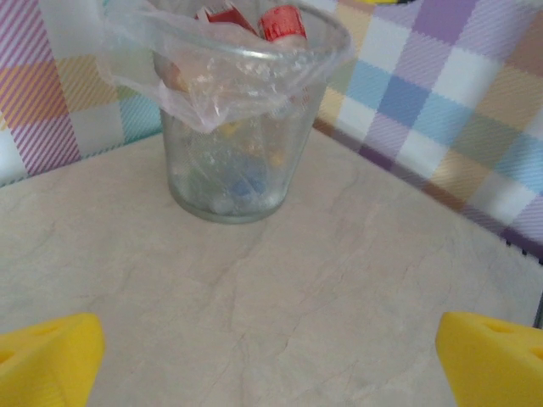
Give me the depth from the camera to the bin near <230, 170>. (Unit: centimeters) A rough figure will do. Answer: Close to 46 cm.
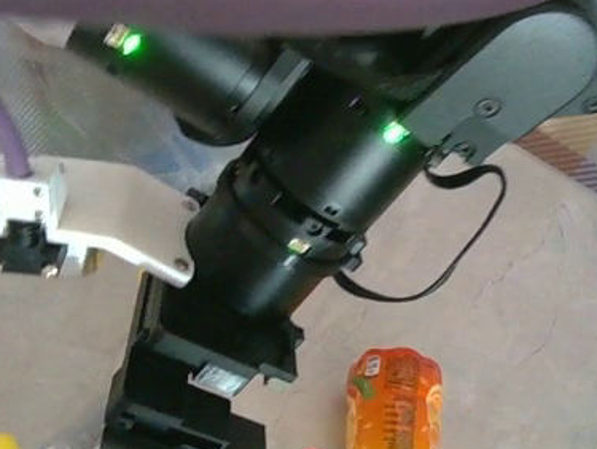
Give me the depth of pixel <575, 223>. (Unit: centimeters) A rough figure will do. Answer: Close to 62 cm.
